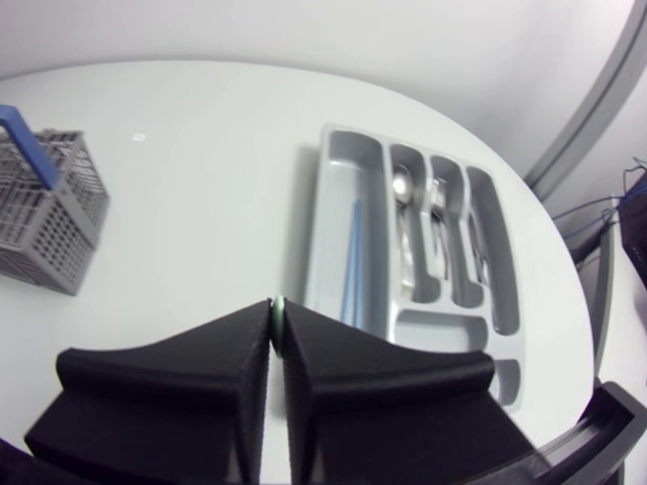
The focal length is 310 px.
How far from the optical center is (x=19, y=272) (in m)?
0.214

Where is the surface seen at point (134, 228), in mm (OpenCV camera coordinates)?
(-227, -15, 319)

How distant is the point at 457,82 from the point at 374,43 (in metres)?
0.227

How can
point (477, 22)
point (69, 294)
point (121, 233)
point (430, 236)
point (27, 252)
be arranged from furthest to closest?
1. point (477, 22)
2. point (430, 236)
3. point (121, 233)
4. point (69, 294)
5. point (27, 252)

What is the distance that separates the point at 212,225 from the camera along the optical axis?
347mm

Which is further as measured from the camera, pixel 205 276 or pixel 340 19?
pixel 340 19

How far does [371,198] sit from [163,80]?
0.455 meters

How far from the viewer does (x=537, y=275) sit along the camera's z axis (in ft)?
1.418

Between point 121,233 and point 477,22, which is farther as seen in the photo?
point 477,22

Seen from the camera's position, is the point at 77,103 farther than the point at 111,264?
Yes

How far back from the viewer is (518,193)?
530 millimetres

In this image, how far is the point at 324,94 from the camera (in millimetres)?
536

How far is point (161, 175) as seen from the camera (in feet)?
1.198

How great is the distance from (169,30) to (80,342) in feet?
2.011

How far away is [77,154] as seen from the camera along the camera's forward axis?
226mm

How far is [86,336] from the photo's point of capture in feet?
0.799

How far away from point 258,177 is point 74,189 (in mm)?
235

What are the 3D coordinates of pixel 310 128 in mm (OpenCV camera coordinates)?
(-18, -184, 473)

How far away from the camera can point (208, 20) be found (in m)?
0.469

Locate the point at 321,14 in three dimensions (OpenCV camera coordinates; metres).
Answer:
(0.013, -0.445, 0.480)

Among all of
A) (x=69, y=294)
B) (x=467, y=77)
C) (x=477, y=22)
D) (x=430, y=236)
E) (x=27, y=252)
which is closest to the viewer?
(x=27, y=252)

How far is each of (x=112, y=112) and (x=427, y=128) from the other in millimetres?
595

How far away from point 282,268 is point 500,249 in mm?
306
